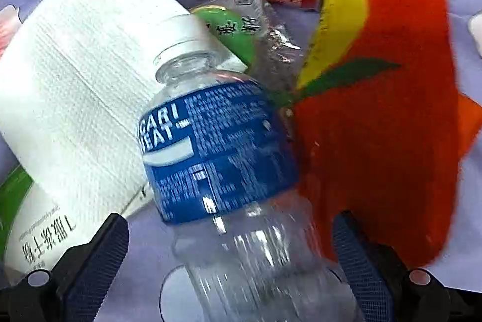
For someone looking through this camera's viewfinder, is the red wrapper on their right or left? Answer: right
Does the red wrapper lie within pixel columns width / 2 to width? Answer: yes
